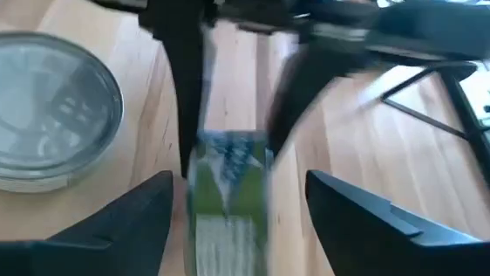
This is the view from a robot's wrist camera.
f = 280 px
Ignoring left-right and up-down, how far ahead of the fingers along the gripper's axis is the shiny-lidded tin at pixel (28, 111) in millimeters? 39
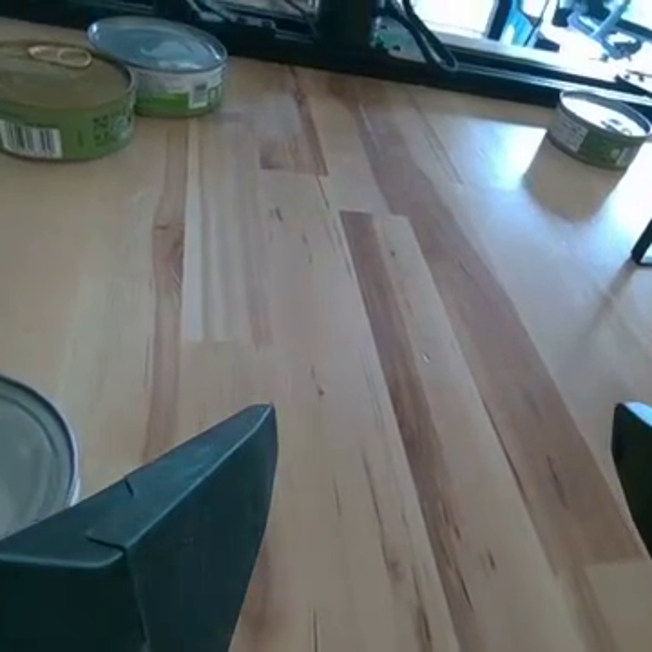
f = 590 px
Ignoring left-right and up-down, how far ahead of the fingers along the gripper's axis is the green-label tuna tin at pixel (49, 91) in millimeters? 242
